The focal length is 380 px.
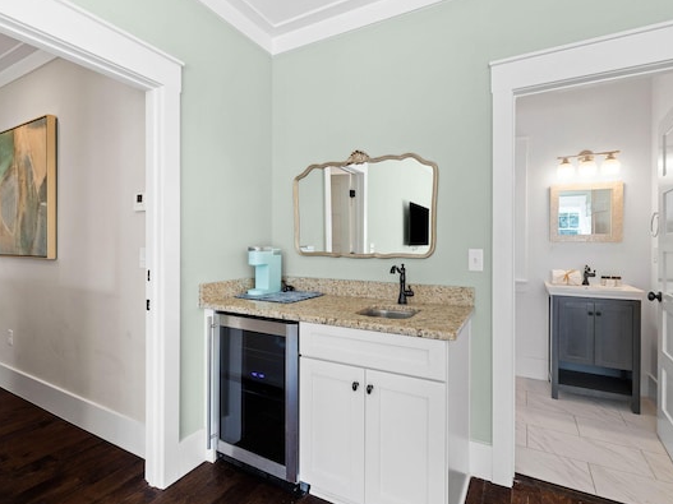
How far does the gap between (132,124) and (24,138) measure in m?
1.32

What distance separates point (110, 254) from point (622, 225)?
12.9ft

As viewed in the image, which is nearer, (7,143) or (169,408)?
(169,408)

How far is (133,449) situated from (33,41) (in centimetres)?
210

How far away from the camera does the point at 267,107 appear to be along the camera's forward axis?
2.68 meters

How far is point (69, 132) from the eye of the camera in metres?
2.54

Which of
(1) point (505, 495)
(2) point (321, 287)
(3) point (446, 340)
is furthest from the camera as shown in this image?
(2) point (321, 287)

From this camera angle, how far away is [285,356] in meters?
1.88

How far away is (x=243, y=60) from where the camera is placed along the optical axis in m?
2.45

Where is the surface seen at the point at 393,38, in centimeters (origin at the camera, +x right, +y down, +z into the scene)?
(35, -129, 226)

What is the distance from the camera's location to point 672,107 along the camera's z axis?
2263 millimetres

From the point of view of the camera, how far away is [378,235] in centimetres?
237

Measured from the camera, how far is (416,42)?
2.19 meters

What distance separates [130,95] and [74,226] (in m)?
0.99

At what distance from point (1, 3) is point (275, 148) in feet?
5.21

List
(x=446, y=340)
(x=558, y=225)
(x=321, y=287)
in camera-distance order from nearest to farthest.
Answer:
(x=446, y=340) < (x=321, y=287) < (x=558, y=225)

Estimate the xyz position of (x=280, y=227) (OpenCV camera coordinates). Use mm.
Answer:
(-403, -176, 2725)

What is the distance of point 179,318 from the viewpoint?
2.02m

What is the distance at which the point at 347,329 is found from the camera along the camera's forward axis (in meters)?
1.71

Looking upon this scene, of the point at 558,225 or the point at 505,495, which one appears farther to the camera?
the point at 558,225

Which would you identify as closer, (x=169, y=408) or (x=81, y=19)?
(x=81, y=19)

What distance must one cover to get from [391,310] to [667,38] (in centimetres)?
176

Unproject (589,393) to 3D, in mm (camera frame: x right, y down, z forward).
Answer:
(2042, 1142, 3067)
